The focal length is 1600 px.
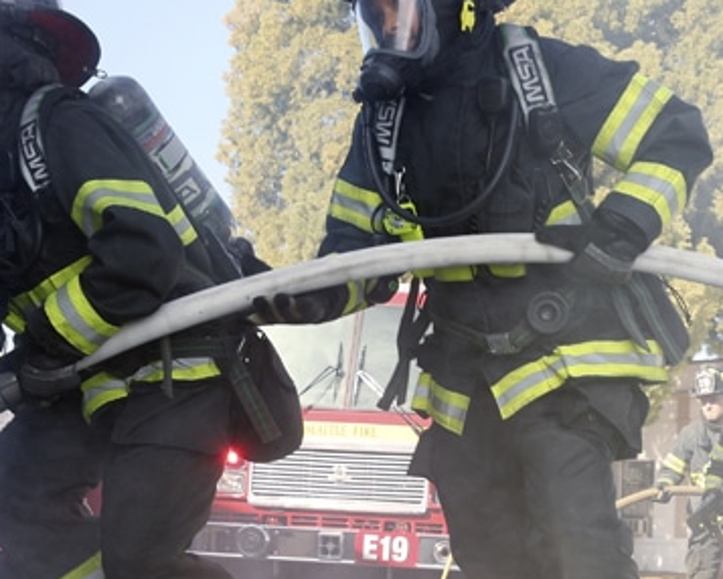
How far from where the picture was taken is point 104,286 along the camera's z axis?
3679mm

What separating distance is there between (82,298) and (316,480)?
6.12 metres

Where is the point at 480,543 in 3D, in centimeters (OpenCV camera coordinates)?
(29, 62, 387)

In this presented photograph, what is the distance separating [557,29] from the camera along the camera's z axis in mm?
26044

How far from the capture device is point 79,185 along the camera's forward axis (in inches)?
146

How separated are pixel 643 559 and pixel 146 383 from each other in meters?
27.7

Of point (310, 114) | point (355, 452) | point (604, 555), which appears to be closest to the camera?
point (604, 555)

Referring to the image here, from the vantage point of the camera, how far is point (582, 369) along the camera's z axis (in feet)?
12.1

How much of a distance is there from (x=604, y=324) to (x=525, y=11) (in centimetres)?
2308

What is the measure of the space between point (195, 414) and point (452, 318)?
2.18 feet

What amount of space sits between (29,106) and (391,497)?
606 centimetres

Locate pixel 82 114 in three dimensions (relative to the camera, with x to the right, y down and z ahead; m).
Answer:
(-0.66, -0.41, 3.80)

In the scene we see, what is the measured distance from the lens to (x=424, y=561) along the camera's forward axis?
9.37m

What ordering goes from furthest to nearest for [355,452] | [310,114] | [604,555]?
[310,114]
[355,452]
[604,555]

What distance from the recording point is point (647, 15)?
27248 millimetres

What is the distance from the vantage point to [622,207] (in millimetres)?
3670

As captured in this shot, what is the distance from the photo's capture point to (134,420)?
3.76m

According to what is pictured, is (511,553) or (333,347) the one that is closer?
(511,553)

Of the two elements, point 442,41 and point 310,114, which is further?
point 310,114

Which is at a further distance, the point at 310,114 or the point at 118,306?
the point at 310,114

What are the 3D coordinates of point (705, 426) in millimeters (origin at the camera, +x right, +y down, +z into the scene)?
(2269, 902, 10584)

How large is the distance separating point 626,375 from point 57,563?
1482 millimetres

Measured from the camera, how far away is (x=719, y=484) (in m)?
9.02
